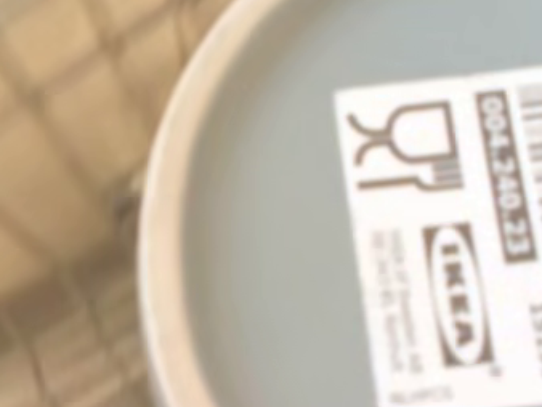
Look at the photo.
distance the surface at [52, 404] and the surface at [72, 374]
~2.6 centimetres

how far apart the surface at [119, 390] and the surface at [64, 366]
Best guess: 4.3 centimetres.

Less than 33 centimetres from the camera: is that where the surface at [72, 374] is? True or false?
False.

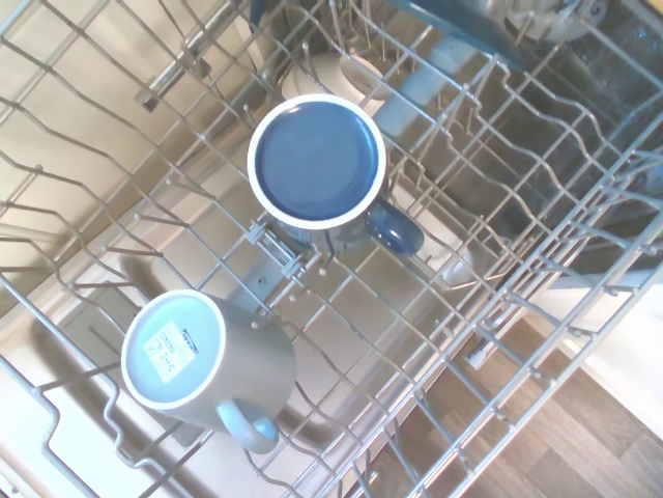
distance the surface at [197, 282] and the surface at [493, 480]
~65.0 centimetres

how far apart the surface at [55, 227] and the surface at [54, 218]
Best guess: 1.6 centimetres.

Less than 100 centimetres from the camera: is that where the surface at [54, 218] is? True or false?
True.

